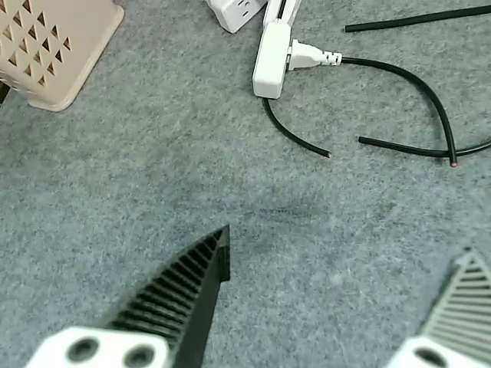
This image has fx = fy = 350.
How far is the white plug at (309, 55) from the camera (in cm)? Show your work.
Real span ≈ 3.8 cm
Opposite edges: (290, 54), (341, 57)
Span in the image = √((341 − 290)² + (57 − 54)²) = 51 px
Distance = focal length × real span / span in the image = 350 × 3.8 / 51 = 26.1 cm
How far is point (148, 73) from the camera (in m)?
0.33
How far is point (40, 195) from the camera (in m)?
0.31
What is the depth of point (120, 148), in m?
0.30
